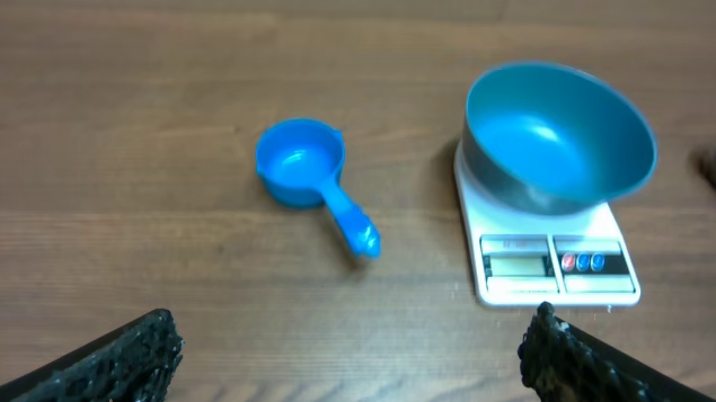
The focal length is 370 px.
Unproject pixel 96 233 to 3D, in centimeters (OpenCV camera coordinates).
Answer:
(-25.4, 3.2, 35.3)

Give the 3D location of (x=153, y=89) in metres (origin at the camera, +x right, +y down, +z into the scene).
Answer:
(-0.263, -0.144, 0.469)

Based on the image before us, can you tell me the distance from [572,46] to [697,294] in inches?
15.96

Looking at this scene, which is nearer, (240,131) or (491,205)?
(491,205)

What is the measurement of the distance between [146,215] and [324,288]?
0.196 metres

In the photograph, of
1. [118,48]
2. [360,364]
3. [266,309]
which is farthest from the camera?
[118,48]

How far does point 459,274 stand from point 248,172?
0.808ft

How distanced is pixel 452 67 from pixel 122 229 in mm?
465

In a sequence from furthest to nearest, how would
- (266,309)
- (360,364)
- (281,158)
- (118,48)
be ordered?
(118,48) → (281,158) → (266,309) → (360,364)

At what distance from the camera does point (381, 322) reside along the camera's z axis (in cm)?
32.3

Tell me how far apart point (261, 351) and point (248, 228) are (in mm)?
120

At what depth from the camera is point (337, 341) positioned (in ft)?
1.024

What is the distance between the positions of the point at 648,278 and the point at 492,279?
170 mm

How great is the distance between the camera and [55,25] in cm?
53.2

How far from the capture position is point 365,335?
0.317m

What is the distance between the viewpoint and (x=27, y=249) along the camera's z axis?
1.116 feet

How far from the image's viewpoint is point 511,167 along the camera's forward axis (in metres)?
0.381

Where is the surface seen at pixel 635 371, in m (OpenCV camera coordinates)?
(0.049, 0.030, 0.064)

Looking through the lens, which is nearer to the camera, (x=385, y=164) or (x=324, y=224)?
(x=324, y=224)

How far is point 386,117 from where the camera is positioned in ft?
1.523

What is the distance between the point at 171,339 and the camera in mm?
94

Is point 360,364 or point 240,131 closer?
point 360,364

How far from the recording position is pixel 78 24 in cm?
53.7
